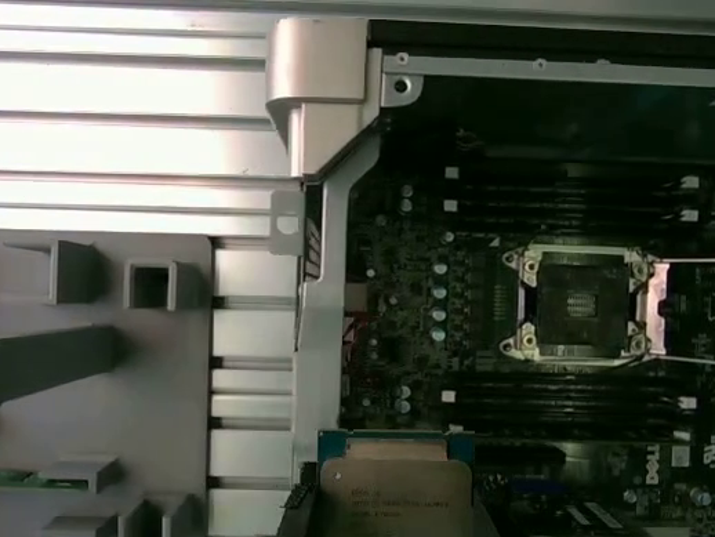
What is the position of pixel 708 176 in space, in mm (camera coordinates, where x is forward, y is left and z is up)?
(351, -227, 60)

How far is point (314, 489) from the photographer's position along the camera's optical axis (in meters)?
0.148

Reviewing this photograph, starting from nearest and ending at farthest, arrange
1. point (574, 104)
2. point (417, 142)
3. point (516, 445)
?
1. point (574, 104)
2. point (417, 142)
3. point (516, 445)

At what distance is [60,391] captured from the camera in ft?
1.155

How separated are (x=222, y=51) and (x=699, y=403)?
38.6 cm

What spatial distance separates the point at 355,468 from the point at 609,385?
0.817 ft

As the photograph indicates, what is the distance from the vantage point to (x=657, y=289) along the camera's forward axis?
13.18 inches

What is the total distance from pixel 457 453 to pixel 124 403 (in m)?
0.268

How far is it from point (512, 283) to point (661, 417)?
125 millimetres

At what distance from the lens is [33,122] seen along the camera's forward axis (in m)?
0.366

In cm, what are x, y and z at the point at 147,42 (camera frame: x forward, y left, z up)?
(36.8, 13.9, 15.0)

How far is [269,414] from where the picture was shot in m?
0.358

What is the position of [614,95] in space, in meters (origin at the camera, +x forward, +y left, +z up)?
(0.232, -0.109, 0.073)

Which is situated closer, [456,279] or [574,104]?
[574,104]

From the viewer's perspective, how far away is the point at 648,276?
1.120ft

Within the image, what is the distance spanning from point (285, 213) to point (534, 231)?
0.641 feet

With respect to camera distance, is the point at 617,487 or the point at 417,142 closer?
the point at 417,142

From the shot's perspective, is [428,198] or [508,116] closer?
[508,116]

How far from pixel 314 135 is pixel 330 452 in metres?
0.110

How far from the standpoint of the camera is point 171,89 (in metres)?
0.366

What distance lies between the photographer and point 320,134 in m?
0.199

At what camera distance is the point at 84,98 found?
1.201 ft

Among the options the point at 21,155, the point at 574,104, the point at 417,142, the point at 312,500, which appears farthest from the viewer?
the point at 21,155
